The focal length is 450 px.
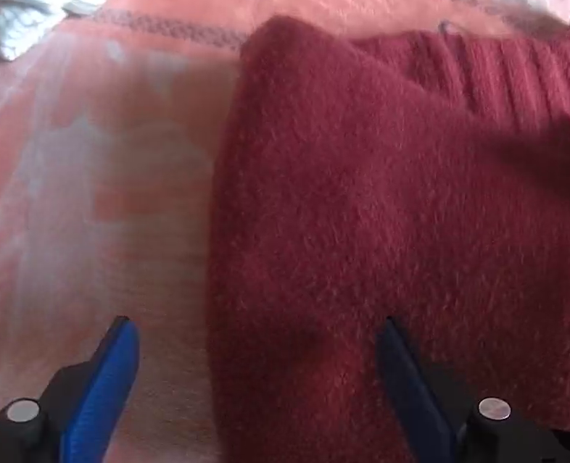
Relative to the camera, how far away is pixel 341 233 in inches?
5.29

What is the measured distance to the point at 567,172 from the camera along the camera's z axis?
0.15 metres

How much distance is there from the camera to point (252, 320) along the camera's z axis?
0.411ft

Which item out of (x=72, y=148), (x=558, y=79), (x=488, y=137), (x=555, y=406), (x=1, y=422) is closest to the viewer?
(x=1, y=422)

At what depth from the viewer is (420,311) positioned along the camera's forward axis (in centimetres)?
12.8

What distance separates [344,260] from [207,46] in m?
0.14

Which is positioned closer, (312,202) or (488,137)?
(312,202)

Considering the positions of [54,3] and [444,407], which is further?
[54,3]

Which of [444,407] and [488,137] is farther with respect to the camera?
[488,137]

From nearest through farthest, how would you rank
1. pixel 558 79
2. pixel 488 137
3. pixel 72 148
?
pixel 488 137 < pixel 72 148 < pixel 558 79

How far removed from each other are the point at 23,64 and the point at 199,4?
0.10 meters

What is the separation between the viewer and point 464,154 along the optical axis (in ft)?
0.50

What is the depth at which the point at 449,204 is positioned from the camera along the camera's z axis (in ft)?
0.47

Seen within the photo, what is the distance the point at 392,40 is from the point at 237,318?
0.15 m

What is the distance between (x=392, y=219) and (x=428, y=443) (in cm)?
7.5

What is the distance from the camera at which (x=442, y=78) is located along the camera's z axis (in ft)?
0.60

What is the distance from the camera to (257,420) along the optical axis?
0.11m

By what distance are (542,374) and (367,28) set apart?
183mm

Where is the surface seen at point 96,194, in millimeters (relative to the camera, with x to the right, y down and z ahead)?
(-76, -14, 168)

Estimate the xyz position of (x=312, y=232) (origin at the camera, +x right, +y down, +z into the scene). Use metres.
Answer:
(0.008, 0.000, 0.134)

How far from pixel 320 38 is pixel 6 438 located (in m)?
0.16

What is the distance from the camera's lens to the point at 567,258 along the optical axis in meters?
0.13

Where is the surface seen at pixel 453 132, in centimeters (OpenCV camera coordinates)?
(6.3, -3.6, 15.5)
